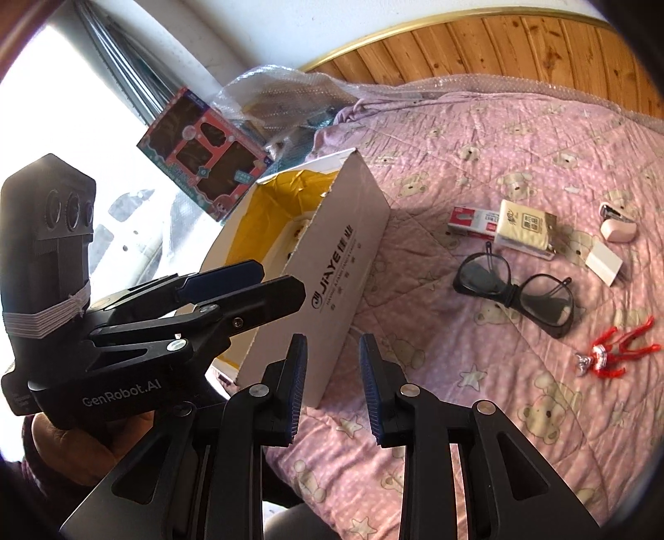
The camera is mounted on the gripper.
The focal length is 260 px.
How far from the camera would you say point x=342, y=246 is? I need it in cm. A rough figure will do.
28 cm.
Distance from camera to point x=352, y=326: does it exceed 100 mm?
yes
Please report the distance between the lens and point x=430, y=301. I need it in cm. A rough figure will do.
I'd say 27 cm.
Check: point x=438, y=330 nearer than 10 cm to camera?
no
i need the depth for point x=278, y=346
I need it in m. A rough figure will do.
Somewhere near 0.22 m.
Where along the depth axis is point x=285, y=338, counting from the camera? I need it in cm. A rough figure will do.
Maybe 23 cm.
